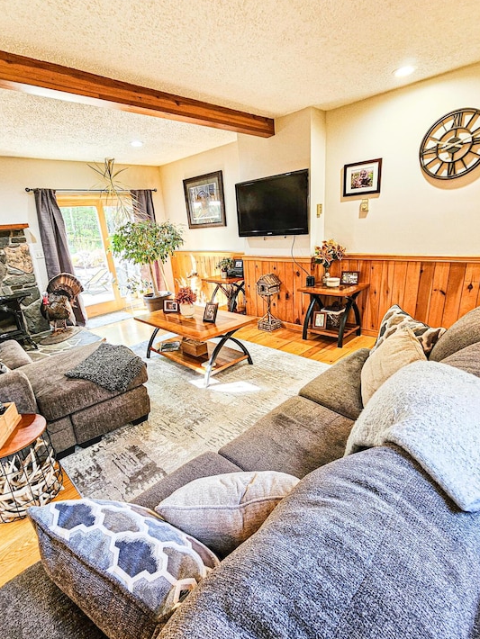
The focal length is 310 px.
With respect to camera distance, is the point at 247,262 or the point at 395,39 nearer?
the point at 395,39

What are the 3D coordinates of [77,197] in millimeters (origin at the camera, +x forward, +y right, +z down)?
(5000, -2608, -1948)

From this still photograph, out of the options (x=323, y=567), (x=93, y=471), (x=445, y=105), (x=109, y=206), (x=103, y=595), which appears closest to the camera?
(x=323, y=567)

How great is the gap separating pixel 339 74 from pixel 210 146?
2478 mm

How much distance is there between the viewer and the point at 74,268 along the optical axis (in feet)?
16.6

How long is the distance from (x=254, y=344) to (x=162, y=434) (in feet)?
5.96

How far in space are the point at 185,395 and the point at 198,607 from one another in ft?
7.56

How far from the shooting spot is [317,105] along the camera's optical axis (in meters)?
3.36

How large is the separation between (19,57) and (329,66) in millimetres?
2145

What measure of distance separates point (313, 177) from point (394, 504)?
358 centimetres

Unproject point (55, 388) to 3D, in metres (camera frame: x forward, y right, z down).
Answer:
(1.94, -1.18, 0.44)

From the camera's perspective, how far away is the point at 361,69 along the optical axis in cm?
259

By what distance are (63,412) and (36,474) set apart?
380 mm

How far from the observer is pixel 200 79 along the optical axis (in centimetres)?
254

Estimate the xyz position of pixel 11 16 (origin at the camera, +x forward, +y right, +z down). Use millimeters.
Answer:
(1619, -1179, -1554)

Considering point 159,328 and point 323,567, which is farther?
point 159,328

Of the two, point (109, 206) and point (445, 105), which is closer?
point (445, 105)

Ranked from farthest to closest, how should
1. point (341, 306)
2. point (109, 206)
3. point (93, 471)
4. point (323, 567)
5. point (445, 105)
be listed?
point (109, 206) → point (341, 306) → point (445, 105) → point (93, 471) → point (323, 567)

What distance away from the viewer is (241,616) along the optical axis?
400mm

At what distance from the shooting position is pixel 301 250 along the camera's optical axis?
388 centimetres

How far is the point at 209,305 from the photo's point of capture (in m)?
3.04

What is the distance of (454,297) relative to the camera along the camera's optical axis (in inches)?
122

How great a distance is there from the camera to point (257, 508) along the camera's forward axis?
2.57 ft
